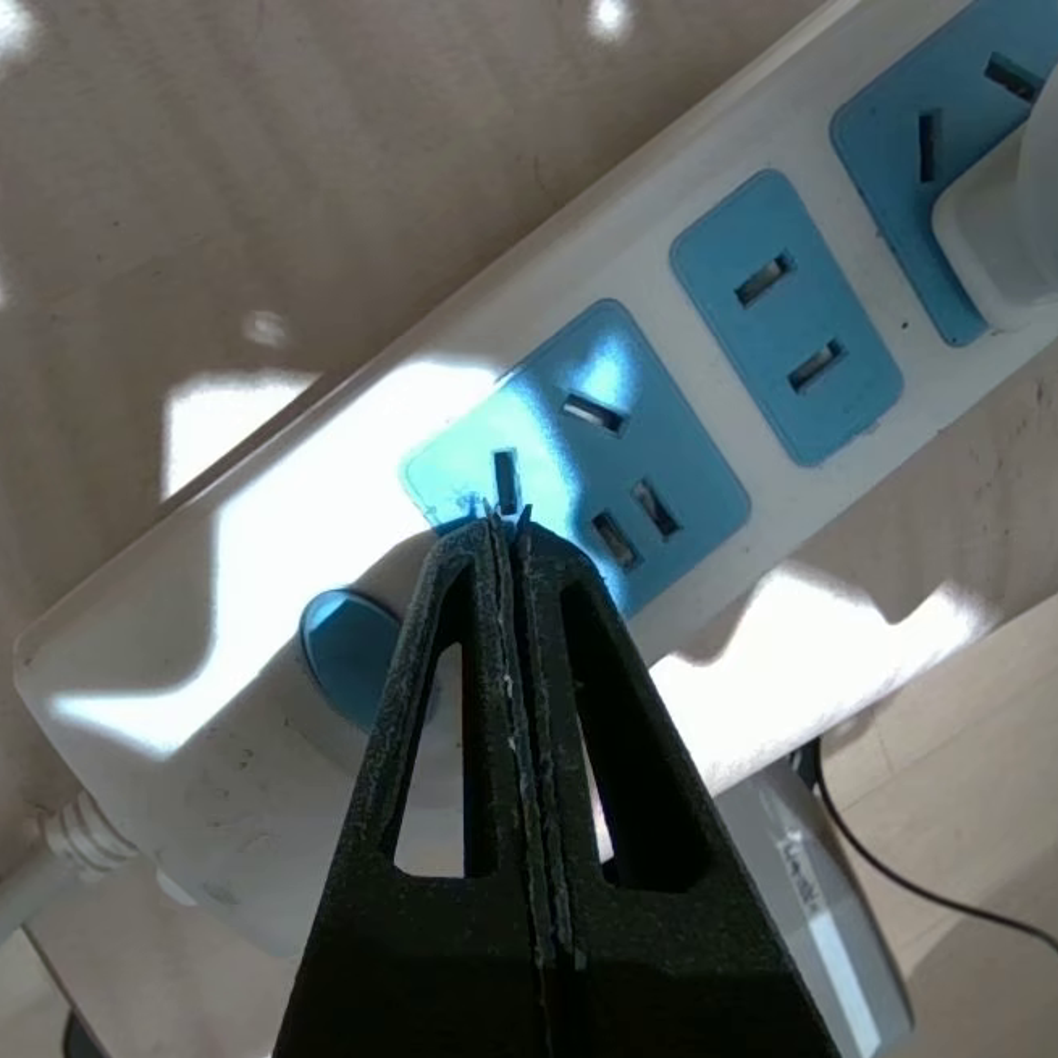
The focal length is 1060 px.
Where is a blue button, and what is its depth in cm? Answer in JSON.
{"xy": [341, 646], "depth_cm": 13.5}
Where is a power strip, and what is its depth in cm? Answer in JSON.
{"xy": [281, 533], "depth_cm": 13.5}
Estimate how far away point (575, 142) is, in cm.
18.1
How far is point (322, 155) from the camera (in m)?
0.170
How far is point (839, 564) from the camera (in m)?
0.189
